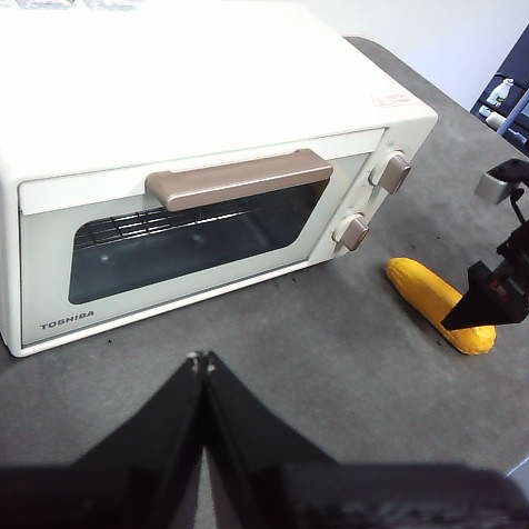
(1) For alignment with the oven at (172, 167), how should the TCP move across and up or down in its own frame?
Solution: left 1.9 centimetres; up 2.1 centimetres
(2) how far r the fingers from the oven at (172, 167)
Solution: around 20.4 centimetres
